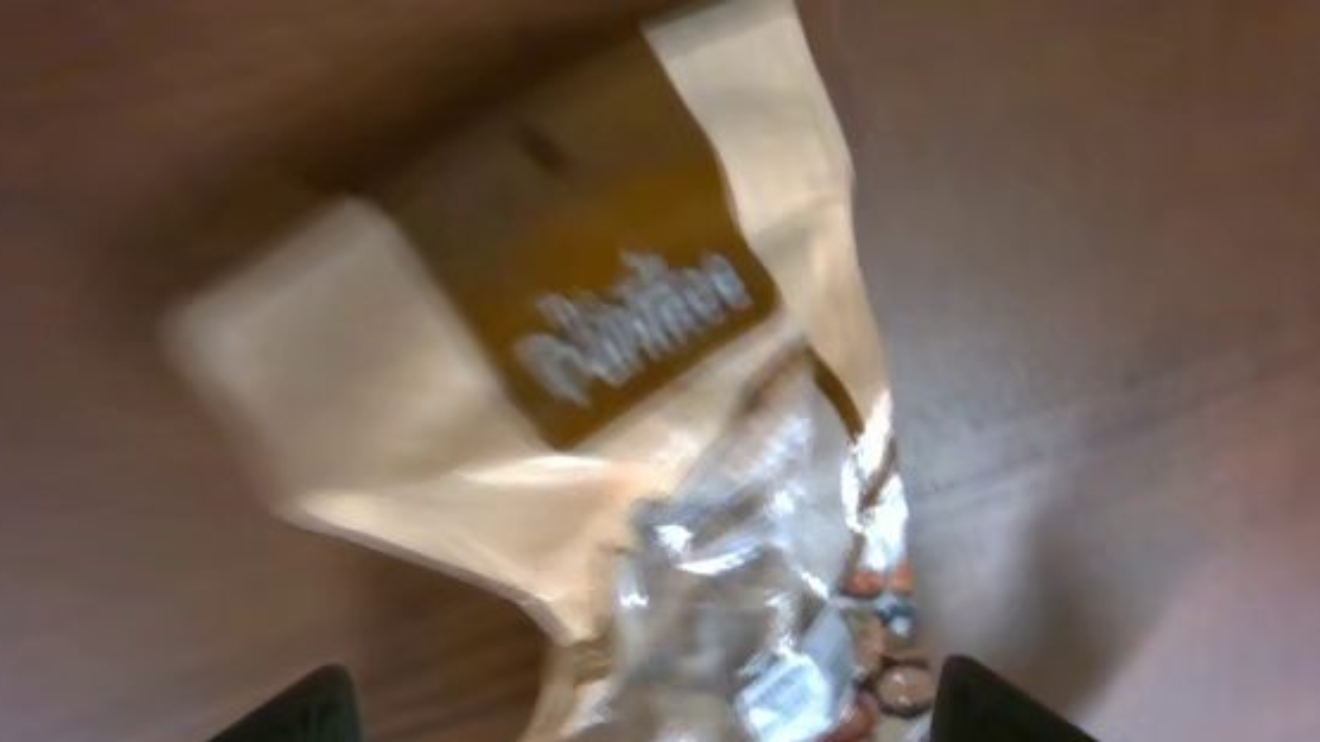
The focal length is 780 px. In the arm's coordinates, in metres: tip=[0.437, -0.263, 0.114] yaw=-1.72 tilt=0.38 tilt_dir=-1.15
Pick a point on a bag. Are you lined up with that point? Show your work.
Bag: at (600, 357)
Going straight down, the gripper lands at: (532, 499)
Gap right in the picture ≈ 0.015 m
Gap up in the picture ≈ 0.030 m
Picture right, in the arm's axes = (cos(yaw), sin(yaw)) = (cos(-1.72), sin(-1.72)) = (-0.149, -0.989)
Picture up, in the arm's axes = (-sin(yaw), cos(yaw)) = (0.989, -0.149)
Move = gap right × picture right + gap up × picture up = 0.015 × (-0.149, -0.989) + 0.030 × (0.989, -0.149) = (0.027, -0.019) m
Target = tip + move = (0.437, -0.263) + (0.027, -0.019) = (0.464, -0.282) m
Length of the move = √(0.027² + (-0.019)²) = 0.033 m
Lined up (within 0.02 m)? 0.033 ≥ 0.02, so no
